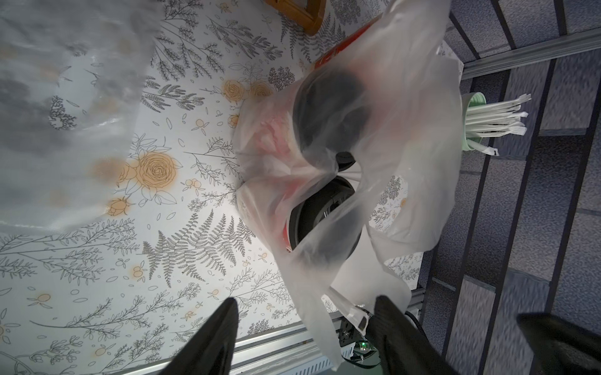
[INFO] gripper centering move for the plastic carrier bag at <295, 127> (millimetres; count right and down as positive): (-7, -50)
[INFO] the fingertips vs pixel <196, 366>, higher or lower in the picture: higher
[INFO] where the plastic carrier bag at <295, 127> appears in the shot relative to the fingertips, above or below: above
